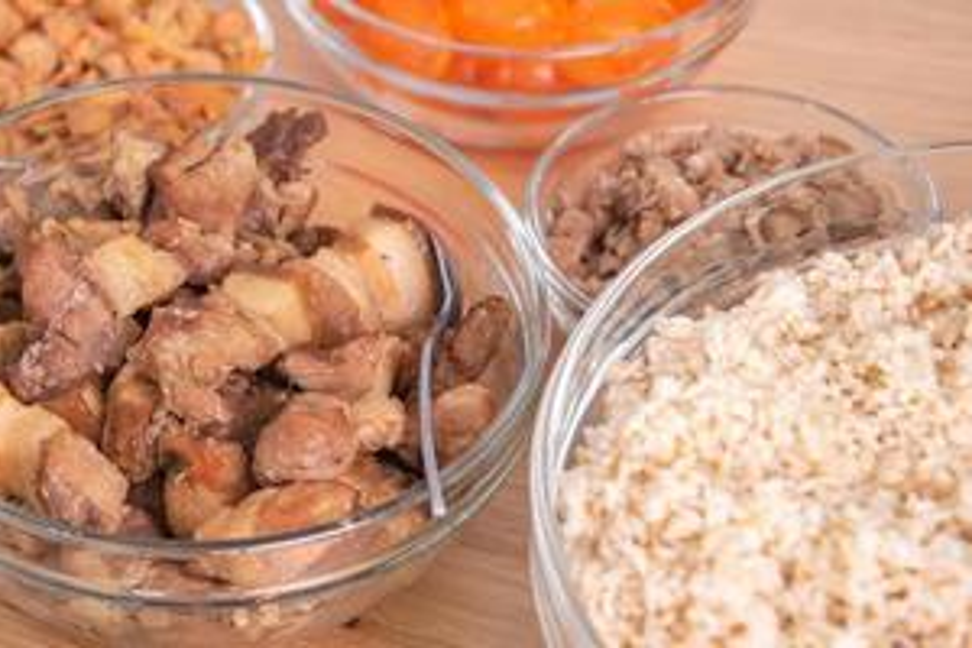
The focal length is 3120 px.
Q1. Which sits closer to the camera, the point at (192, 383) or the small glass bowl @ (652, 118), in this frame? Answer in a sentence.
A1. Between the point at (192, 383) and the small glass bowl @ (652, 118), the one more in the foreground is the point at (192, 383).

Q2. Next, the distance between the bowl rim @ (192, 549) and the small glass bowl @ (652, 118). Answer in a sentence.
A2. The Euclidean distance from the bowl rim @ (192, 549) to the small glass bowl @ (652, 118) measures 0.234 metres.

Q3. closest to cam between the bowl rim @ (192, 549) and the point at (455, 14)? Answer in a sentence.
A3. The bowl rim @ (192, 549) and the point at (455, 14) differ in depth, and the closer of them is the bowl rim @ (192, 549).

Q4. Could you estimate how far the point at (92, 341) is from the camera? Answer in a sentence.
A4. The point at (92, 341) lies at roughly 0.744 metres from the camera.

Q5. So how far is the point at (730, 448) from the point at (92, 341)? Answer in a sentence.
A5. Taking depth into account, the point at (730, 448) and the point at (92, 341) are 0.154 metres apart.

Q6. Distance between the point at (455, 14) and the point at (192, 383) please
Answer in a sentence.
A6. Measured point to point, the point at (455, 14) and the point at (192, 383) are 0.185 metres apart.

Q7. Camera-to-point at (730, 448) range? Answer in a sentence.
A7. The estimated depth of the point at (730, 448) from the camera is 0.690 metres.

